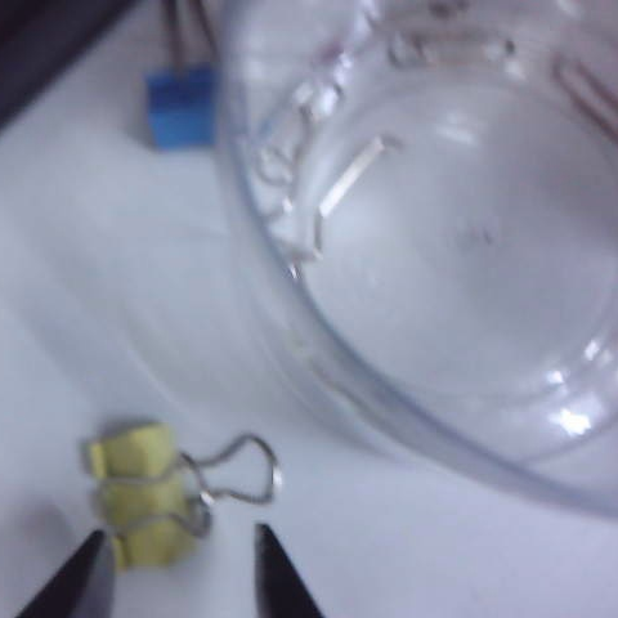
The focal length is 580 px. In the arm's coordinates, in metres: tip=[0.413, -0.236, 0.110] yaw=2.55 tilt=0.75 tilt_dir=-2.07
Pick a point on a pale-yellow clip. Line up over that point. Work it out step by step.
Pale-yellow clip: pixel (143, 497)
Spot straight below the gripper: (209, 523)
Gap right in the picture ≈ -0.013 m
Gap up in the picture ≈ 0.005 m
Picture right, in the arm's axes = (cos(yaw), sin(yaw)) = (cos(2.55), sin(2.55)) = (-0.830, 0.558)
Picture up, in the arm's axes = (-sin(yaw), cos(yaw)) = (-0.558, -0.830)
Move = gap right · picture right + gap up · picture up = -0.013 · (-0.830, 0.558) + 0.005 · (-0.558, -0.830) = (0.008, -0.011) m
Target = tip + move = (0.413, -0.236) + (0.008, -0.011) = (0.421, -0.247) m
Length of the move = √(0.008² + (-0.011)²) = 0.014 m
Lined up to begin with (within 0.02 m)? 0.014 < 0.02, so yes
